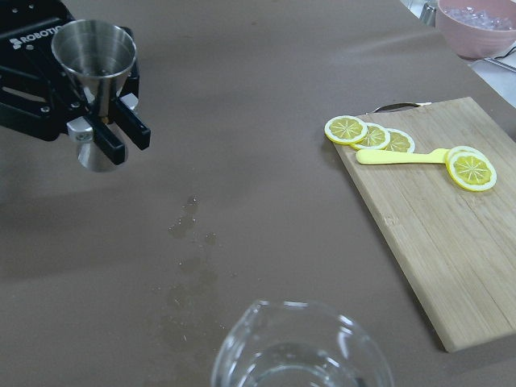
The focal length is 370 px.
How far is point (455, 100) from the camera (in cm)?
57.1
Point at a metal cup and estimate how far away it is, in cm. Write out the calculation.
Pixel: (93, 50)
Edge pixels: (72, 79), (132, 39)
Size in pixels = sqrt((132 - 72)**2 + (79 - 39)**2) = 72 px
Actual size ~ 4.6 cm
Depth = focal length * actual size / size in pixels = 370 * 4.6 / 72 = 23.6 cm
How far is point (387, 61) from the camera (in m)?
0.672
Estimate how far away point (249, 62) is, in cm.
66.9
